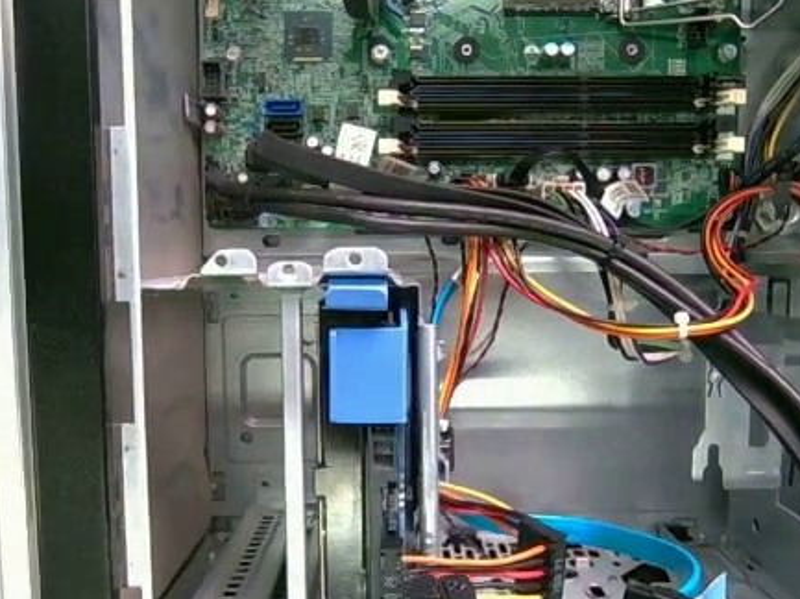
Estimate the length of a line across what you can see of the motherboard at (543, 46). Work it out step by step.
True span ≈ 24.5 cm
Edge pixels: (202, 46), (741, 46)
Span in pixels = 741 - 202 = 539 px
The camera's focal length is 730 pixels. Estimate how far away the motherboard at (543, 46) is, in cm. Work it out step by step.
Distance = focal length × true span / span in pixels = 730 × 24.5 / 539 = 33.2 cm
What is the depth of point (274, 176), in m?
0.292
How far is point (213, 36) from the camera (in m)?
0.329
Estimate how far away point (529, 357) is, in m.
0.359
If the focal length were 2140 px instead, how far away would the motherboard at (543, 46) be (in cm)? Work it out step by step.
Distance = focal length × true span / span in pixels = 2140 × 24.5 / 539 = 97.3 cm
